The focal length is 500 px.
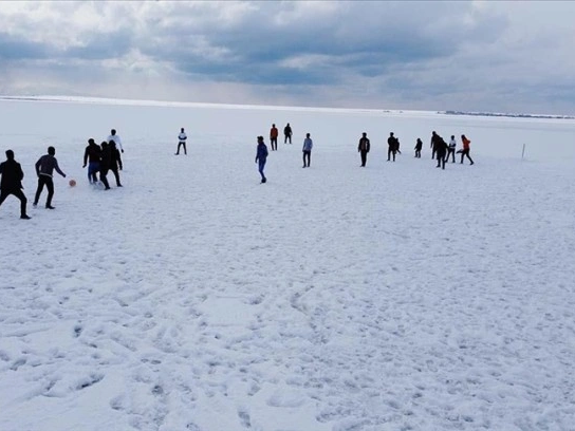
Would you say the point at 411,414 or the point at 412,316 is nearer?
the point at 411,414

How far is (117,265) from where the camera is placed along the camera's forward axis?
32.5ft

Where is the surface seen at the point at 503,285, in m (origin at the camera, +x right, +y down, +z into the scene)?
(4.12, 1.34, 9.83)

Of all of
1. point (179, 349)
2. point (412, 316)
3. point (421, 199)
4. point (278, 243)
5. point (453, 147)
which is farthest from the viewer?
point (453, 147)

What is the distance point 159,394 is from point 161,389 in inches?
4.3

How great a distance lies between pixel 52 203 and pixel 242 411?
12663 millimetres

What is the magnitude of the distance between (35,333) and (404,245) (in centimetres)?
840

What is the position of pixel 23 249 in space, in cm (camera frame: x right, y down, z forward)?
(-582, 76, 1064)

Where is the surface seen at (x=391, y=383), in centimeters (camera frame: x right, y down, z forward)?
(128, 209, 628)

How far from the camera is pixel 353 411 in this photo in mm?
5694

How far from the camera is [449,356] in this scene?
706 cm

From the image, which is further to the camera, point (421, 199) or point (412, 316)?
point (421, 199)

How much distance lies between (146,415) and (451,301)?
573 cm

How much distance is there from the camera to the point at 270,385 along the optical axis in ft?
20.0

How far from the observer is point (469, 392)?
623 centimetres

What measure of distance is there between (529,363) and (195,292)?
5.26m

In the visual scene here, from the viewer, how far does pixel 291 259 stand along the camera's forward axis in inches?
425

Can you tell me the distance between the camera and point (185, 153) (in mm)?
31264

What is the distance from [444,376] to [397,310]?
1.98 meters

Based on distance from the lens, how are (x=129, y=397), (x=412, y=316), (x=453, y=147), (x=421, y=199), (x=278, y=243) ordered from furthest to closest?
(x=453, y=147) → (x=421, y=199) → (x=278, y=243) → (x=412, y=316) → (x=129, y=397)

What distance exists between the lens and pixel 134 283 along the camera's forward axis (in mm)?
9013

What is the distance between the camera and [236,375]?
20.5 feet
